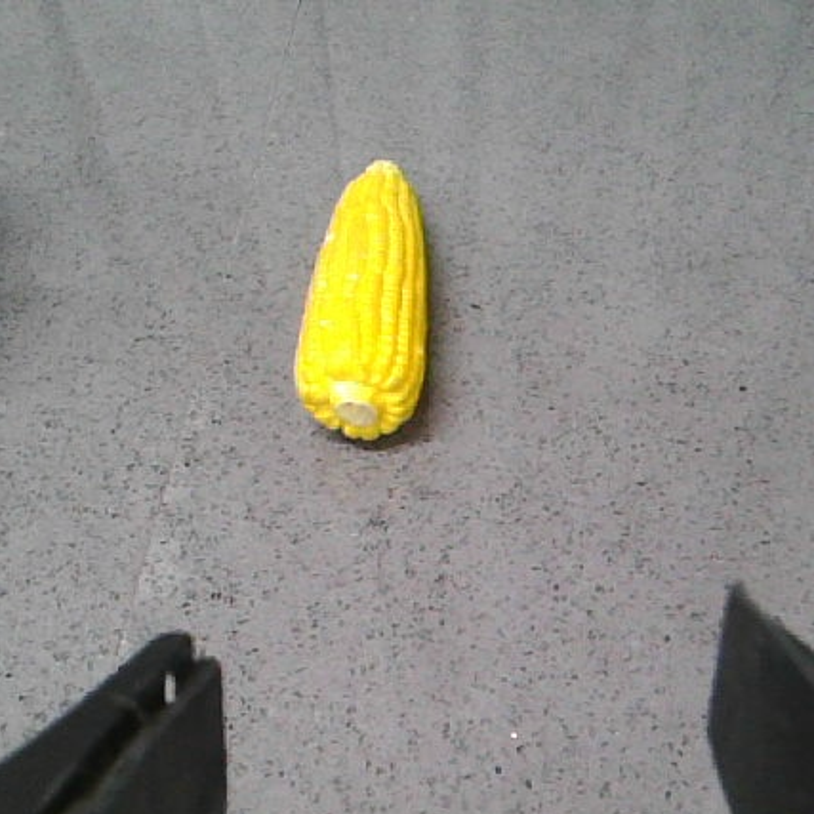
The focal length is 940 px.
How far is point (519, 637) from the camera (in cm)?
32.3
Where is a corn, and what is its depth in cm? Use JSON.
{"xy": [359, 366], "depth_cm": 35.6}
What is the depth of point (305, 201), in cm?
50.8
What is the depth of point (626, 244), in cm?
47.9
